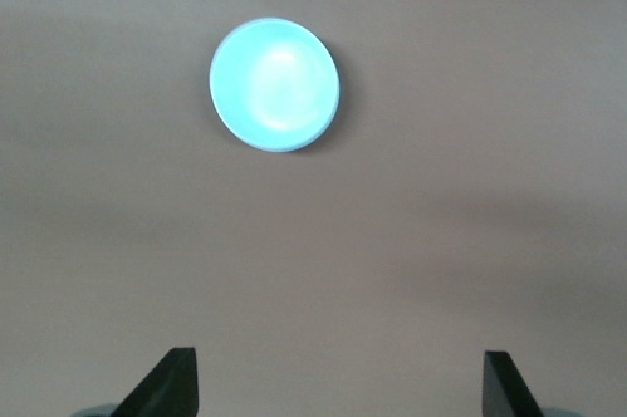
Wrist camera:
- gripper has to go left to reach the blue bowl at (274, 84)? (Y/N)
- Y.
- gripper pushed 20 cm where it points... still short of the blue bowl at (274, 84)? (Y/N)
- Y.
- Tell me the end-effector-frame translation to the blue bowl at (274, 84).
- 9.0 cm left / 12.1 cm up / 34.4 cm forward.
